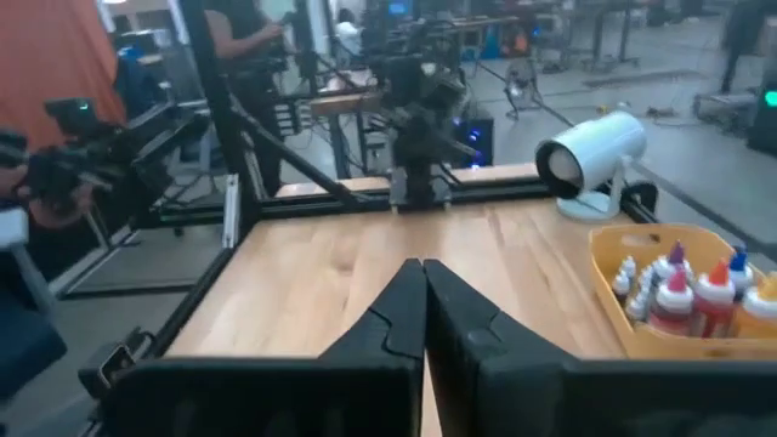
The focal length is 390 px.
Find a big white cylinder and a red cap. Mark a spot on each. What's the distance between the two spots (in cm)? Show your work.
Big white cylinder: pixel (608, 138), depth ~ 63.7 cm
Red cap: pixel (719, 274), depth ~ 37.3 cm
Offset in the image plane ~ 18.6 cm
Depth offset = 63.7 - 37.3 = 26.4 cm
Straight-line distance = sqrt(offset in the image plane**2 + depth offset**2) = sqrt(18.6**2 + 26.4**2) = 32.3 cm
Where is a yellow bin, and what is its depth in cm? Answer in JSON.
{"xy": [644, 242], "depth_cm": 51.1}
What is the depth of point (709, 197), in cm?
233.7
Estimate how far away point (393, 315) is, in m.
0.073
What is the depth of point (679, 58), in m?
4.259
